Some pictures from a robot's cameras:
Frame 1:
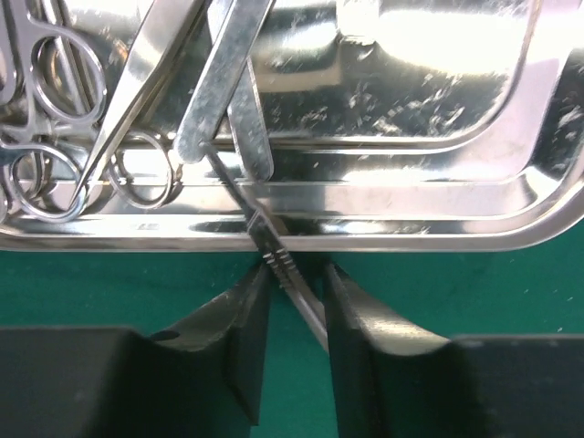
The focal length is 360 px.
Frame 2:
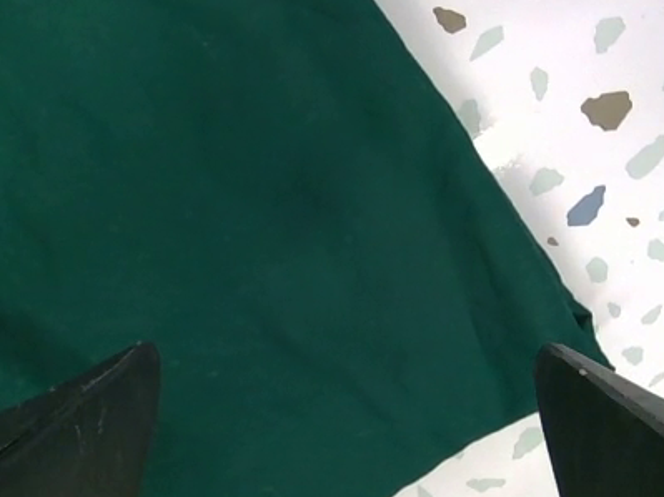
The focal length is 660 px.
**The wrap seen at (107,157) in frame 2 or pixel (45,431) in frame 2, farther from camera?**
The wrap seen at (107,157) in frame 2.

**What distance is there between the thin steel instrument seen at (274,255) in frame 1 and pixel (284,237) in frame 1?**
0.8 cm.

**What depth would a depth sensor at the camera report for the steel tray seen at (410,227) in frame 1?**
14.0 cm.

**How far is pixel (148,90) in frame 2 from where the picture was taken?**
22.8 cm.

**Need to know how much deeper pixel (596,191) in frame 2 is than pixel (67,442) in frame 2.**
15.6 cm.

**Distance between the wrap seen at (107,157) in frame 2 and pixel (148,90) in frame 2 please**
2.8 cm.

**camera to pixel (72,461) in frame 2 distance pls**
10.3 cm.

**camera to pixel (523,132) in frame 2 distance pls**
24.7 cm.

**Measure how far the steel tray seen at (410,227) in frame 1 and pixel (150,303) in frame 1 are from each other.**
11.3 cm.

